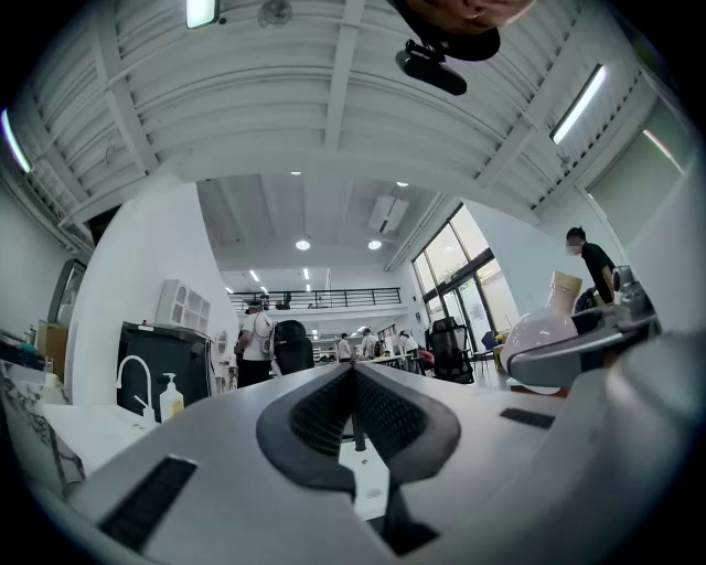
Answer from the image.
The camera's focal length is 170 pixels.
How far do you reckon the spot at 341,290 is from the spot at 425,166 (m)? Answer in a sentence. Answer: The distance is about 6.09m.
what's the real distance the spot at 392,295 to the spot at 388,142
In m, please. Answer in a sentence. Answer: They're about 6.62m apart.
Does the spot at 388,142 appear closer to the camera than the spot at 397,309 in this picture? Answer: Yep
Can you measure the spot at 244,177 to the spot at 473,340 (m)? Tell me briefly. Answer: roughly 8.46m
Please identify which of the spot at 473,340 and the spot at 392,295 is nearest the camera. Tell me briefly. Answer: Going with the spot at 473,340.
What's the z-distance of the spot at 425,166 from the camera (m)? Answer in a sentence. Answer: I'd say 1.42m.
